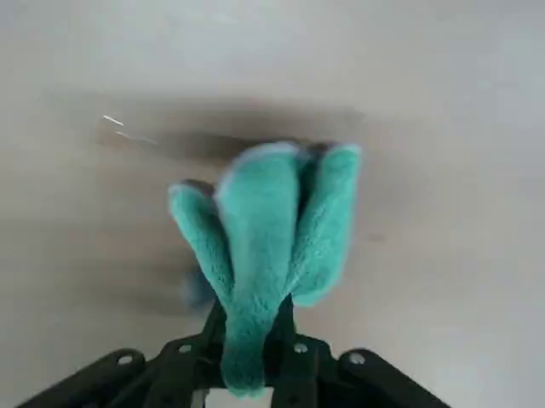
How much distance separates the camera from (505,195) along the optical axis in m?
0.234

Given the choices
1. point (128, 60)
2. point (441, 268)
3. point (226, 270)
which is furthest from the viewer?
point (441, 268)

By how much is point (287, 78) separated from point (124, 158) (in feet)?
0.347

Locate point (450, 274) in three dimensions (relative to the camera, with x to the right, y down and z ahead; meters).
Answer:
(0.137, 0.052, 0.257)

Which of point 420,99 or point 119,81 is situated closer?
point 119,81

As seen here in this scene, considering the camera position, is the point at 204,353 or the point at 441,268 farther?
the point at 441,268

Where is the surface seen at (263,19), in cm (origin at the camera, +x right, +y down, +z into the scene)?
(-0.6, -10.0, 17.3)

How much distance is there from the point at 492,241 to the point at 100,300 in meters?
0.293

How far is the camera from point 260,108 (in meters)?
0.191

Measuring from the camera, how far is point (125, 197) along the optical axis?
0.203 metres

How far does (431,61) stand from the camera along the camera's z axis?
19.1 cm

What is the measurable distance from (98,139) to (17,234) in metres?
0.084

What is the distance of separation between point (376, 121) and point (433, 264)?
0.124 m

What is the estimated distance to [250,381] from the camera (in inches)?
4.31

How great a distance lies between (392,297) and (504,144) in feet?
0.442

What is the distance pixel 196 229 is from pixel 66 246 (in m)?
0.131

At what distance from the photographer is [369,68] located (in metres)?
0.189

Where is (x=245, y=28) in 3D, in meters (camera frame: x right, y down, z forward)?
(-0.016, -0.095, 0.174)

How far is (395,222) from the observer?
23.2 centimetres

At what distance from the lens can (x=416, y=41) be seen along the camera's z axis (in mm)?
185

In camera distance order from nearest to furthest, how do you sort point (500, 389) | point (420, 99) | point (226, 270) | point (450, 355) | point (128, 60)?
point (226, 270)
point (128, 60)
point (420, 99)
point (450, 355)
point (500, 389)

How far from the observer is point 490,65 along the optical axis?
19.5 centimetres

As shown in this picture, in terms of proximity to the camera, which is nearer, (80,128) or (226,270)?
(226,270)
